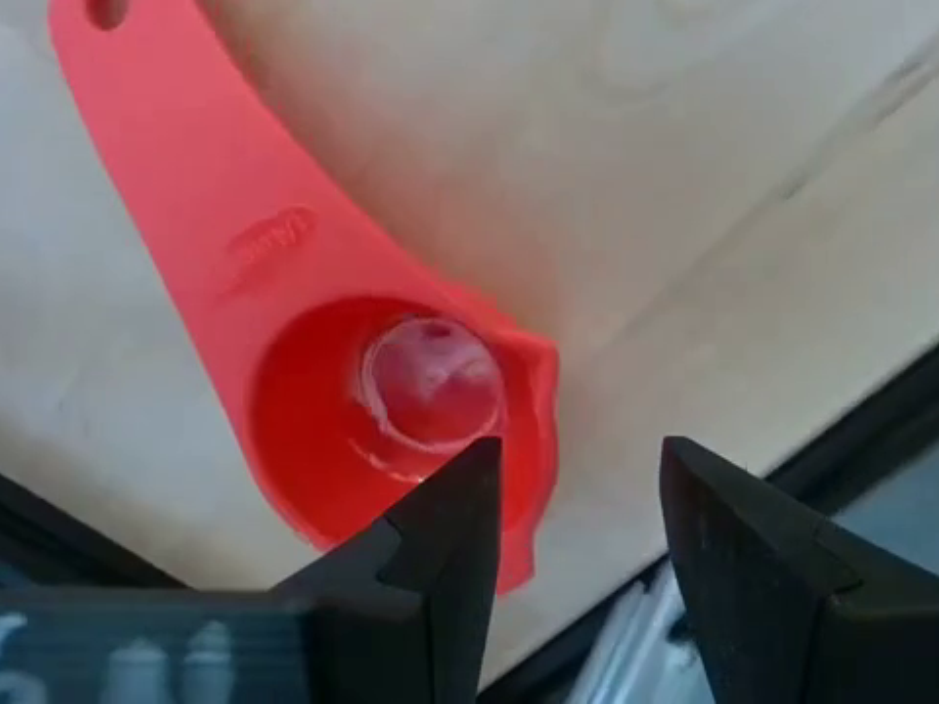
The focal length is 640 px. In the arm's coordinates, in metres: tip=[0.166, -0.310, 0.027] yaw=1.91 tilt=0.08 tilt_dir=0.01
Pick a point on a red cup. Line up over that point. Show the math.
Red cup: at (392, 399)
Spot straight below the gripper: (581, 365)
Gap right in the picture ≈ -0.044 m
Gap up in the picture ≈ -0.007 m
Picture right, in the arm's axes = (cos(yaw), sin(yaw)) = (cos(1.91), sin(1.91)) = (-0.333, 0.943)
Picture up, in the arm's axes = (-sin(yaw), cos(yaw)) = (-0.943, -0.333)
Move = gap right · picture right + gap up · picture up = -0.044 · (-0.333, 0.943) + (-0.007) · (-0.943, -0.333) = (0.021, -0.039) m
New position = tip + move = (0.166, -0.310) + (0.021, -0.039) = (0.187, -0.349) m
Length of the move = √(0.021² + (-0.039)²) = 0.044 m
Lined up already (within 0.02 m)? 0.044 ≥ 0.02, so no
